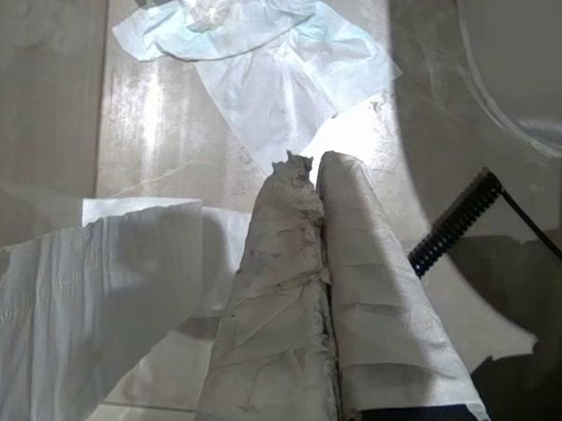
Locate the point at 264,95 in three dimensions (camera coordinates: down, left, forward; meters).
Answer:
(-0.109, 0.015, 0.580)

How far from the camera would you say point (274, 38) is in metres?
0.575

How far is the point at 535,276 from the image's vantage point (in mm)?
603

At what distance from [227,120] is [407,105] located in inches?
6.72

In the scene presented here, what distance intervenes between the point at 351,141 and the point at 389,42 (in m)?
0.099

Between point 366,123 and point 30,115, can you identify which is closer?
point 30,115

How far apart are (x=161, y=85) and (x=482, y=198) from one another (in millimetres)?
325

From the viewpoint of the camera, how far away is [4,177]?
1.260ft

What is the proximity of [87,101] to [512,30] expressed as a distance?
36.8 cm

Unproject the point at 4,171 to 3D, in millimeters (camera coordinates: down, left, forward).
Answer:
(-25, 176, 383)

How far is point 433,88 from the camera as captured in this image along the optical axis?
23.13 inches

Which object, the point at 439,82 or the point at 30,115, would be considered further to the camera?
the point at 439,82

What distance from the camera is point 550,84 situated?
0.501 m

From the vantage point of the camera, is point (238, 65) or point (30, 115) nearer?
point (30, 115)

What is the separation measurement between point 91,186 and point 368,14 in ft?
1.013

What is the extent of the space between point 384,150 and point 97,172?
274mm

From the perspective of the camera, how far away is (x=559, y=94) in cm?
49.5

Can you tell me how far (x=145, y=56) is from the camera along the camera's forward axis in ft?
1.898

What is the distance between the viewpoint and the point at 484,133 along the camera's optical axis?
23.31 inches

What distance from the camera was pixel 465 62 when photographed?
1.927ft

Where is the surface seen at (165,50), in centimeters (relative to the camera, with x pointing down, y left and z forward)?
(-15.2, 10.9, 57.7)
